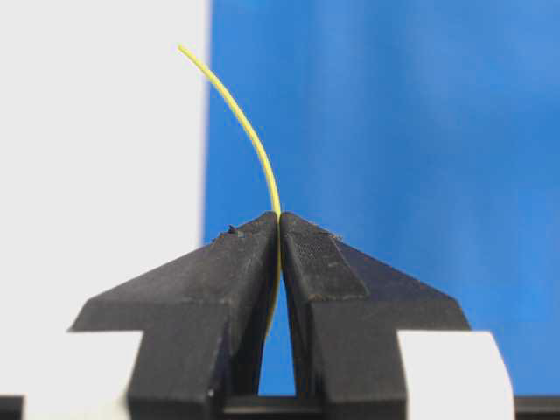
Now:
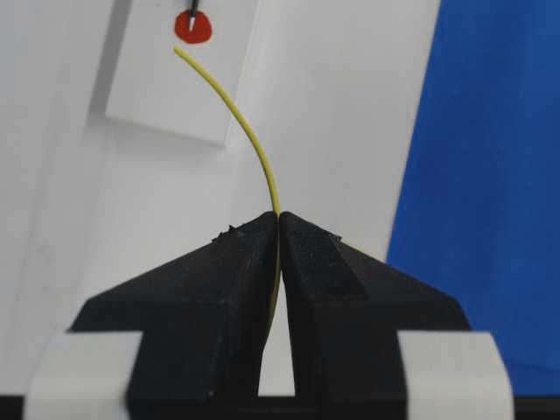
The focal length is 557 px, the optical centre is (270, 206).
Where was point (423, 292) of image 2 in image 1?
on the gripper
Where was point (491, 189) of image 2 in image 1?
hidden
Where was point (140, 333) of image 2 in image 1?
on the gripper
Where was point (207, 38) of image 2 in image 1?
out of view
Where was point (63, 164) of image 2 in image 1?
out of view
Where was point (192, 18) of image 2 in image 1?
out of view
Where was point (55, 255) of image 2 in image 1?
out of view
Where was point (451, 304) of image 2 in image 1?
on the gripper
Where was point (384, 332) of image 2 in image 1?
on the gripper
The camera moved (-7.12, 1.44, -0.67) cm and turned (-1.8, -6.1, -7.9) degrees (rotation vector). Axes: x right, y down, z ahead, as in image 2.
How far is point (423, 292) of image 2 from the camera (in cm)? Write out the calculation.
Match in image 1: it moves with the camera, so can't triangulate
Depth: about 8.2 cm
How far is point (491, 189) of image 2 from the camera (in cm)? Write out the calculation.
Match in image 1: hidden, so can't triangulate
Depth: about 28.4 cm
